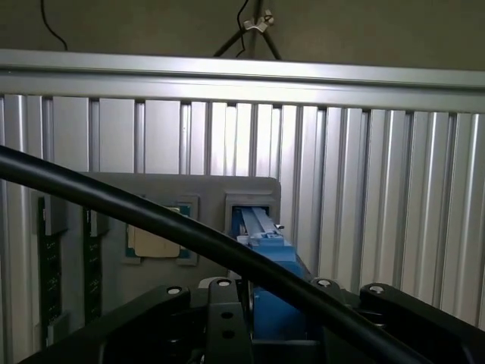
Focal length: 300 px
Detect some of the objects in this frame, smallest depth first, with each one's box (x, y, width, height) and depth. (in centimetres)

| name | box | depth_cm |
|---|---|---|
| gray plastic board | [60, 173, 220, 159] | 25.6 |
| black tripod | [214, 10, 68, 50] | 70.0 |

